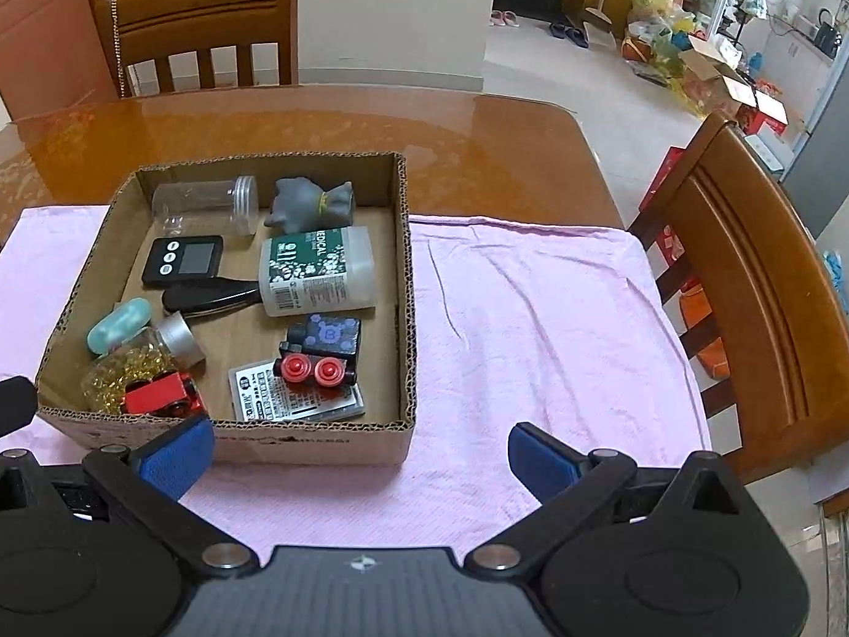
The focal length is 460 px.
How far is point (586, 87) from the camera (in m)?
2.12
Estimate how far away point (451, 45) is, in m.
1.81
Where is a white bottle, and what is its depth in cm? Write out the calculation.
Pixel: (318, 271)
Endpoints: (259, 277), (373, 265)
Apparent size = sqrt((373 - 259)**2 + (277 - 265)**2) = 115 px
True size ~ 8.0 cm
Distance = focal length * true size / apparent size = 460 * 8.0 / 115 = 32.0 cm
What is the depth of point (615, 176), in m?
1.67
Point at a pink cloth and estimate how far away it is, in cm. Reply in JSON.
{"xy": [547, 326], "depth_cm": 35.8}
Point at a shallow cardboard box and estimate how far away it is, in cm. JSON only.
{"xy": [376, 437], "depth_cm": 24.6}
